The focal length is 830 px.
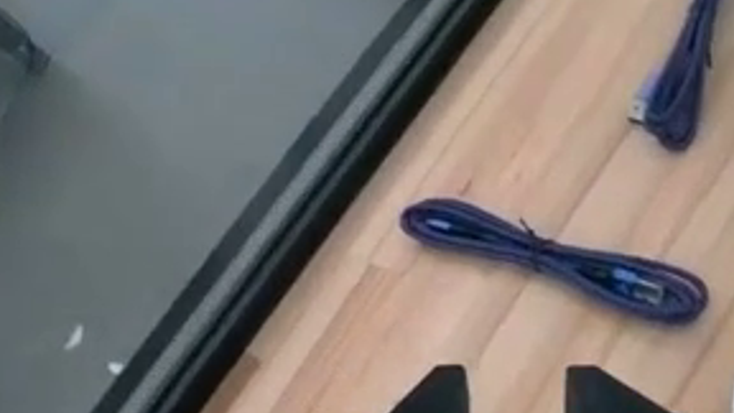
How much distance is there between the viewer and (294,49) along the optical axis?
2111 mm

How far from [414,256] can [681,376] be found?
160mm

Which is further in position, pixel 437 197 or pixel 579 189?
pixel 437 197

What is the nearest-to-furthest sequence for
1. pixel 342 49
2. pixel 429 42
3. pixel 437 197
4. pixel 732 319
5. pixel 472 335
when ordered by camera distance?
1. pixel 732 319
2. pixel 472 335
3. pixel 437 197
4. pixel 429 42
5. pixel 342 49

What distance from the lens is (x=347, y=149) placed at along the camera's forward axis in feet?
1.625

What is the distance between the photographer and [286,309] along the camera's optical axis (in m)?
0.471

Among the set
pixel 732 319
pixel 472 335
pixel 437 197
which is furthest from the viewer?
pixel 437 197

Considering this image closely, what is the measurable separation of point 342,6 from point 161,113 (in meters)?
0.553

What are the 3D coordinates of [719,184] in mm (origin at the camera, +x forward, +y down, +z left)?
(380, -11, -168)

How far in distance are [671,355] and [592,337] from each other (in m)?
0.037

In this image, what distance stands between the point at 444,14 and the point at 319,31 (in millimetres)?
1626

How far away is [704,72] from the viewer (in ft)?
1.354

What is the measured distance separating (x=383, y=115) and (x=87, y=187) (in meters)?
1.867

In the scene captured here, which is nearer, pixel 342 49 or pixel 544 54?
pixel 544 54

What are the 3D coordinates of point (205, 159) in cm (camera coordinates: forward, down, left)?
(204.6, -11.1, 38.4)

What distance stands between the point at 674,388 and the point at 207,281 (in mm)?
1543

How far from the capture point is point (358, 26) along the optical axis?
2043 mm

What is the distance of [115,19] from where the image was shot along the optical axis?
2.623 meters

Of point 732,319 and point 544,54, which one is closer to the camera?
point 732,319

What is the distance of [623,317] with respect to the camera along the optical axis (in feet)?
1.208

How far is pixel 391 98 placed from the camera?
50.2 centimetres

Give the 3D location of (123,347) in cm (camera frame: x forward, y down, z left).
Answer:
(181.7, 30.7, 52.0)

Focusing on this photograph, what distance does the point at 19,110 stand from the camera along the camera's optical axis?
2596mm
